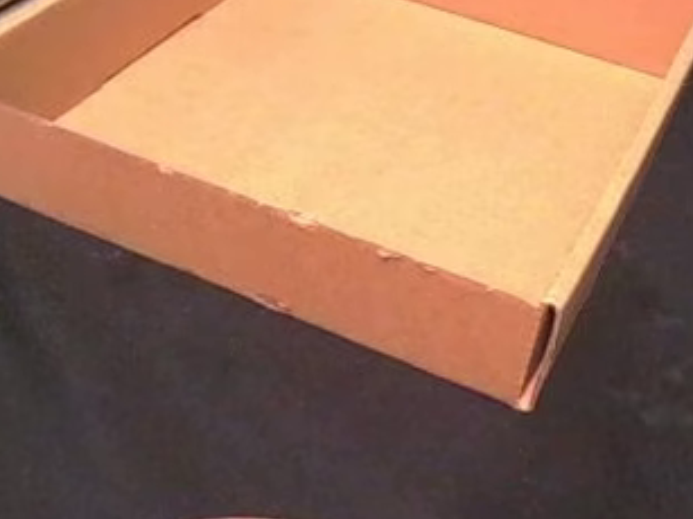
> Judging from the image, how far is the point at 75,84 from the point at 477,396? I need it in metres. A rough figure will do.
0.19 metres
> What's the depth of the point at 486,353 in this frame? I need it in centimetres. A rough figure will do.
23 centimetres
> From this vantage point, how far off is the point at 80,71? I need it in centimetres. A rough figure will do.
33 centimetres
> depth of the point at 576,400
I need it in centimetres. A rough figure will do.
24 centimetres
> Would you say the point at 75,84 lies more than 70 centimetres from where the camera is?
Nope
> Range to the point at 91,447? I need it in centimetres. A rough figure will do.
22 centimetres
